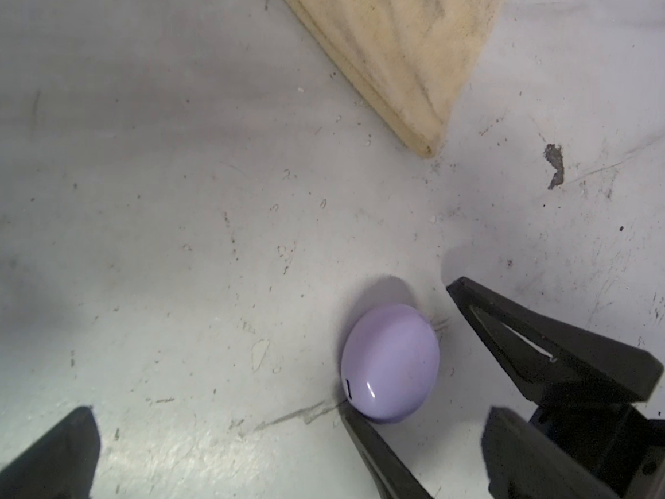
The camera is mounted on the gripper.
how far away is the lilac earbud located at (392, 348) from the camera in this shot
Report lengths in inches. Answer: 6.5 inches from the camera.
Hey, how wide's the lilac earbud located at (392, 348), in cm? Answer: Close to 4.5 centimeters.
